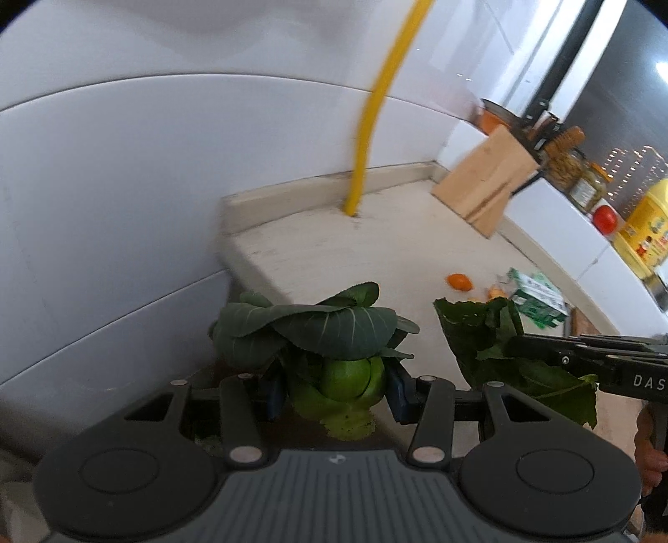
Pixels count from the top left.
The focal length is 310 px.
I need to know if the wooden knife block located at (484, 188) is closer than 20 centimetres to the camera. Answer: No
Is the separation between the counter located at (334, 250) and the camera under 80 centimetres? Answer: Yes
How far is the small bok choy located at (346, 334) from where the picture was taken? Answer: The camera is 10.3 centimetres from the small bok choy located at (346, 334).
